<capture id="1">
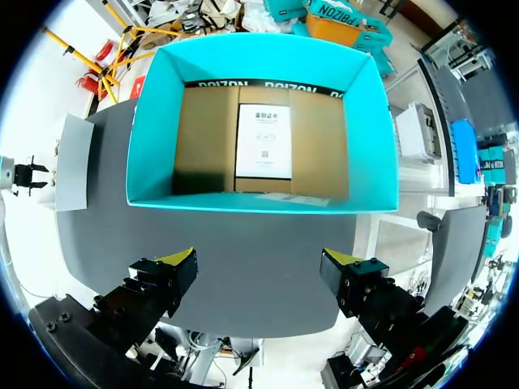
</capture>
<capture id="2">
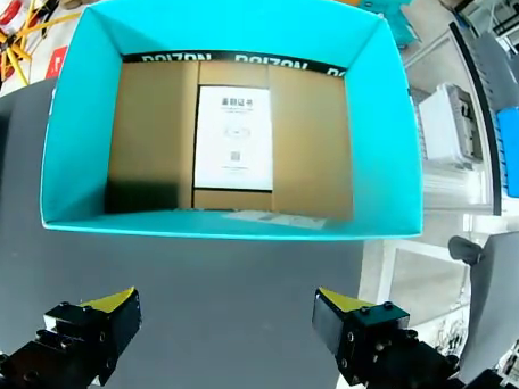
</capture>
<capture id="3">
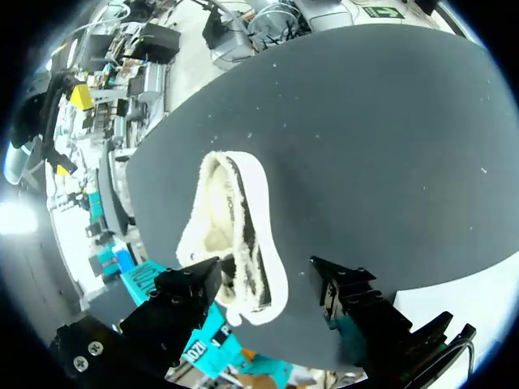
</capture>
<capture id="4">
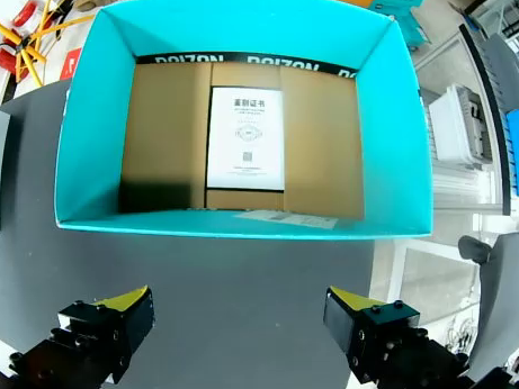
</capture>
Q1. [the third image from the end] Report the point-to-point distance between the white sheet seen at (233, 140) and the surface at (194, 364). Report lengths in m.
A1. 0.379 metres

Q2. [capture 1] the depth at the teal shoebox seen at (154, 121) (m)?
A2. 0.246 metres

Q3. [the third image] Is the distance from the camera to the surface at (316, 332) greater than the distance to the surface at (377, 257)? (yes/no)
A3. yes

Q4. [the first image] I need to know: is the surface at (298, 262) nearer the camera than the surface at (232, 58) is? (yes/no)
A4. no

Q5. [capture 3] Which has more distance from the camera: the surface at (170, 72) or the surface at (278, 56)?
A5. the surface at (170, 72)

